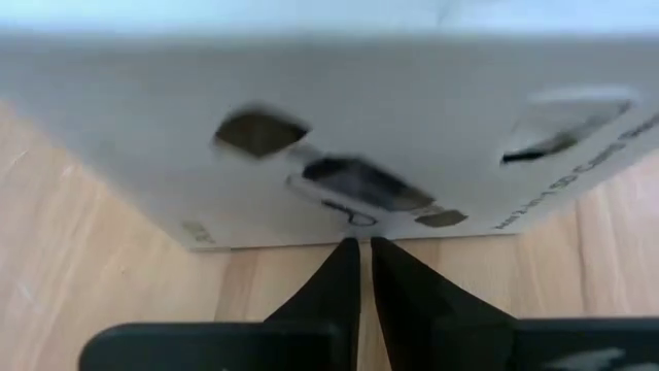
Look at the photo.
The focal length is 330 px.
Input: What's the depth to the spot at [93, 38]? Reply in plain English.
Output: I'd say 4.2 centimeters.
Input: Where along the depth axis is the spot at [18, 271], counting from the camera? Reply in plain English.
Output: Depth: 10.6 centimeters.
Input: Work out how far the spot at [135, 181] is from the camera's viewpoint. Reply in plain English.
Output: About 7.1 centimeters.
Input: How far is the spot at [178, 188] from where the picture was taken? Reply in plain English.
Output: Somewhere near 7.1 centimeters.
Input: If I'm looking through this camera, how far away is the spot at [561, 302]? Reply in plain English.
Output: Somewhere near 11.0 centimeters.
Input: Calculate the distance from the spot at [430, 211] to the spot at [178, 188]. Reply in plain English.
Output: It's about 6.6 centimeters.
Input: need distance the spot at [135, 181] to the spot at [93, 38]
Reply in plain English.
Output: Roughly 3.5 centimeters in a straight line.
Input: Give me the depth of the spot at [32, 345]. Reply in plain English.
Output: The depth is 9.9 centimeters.
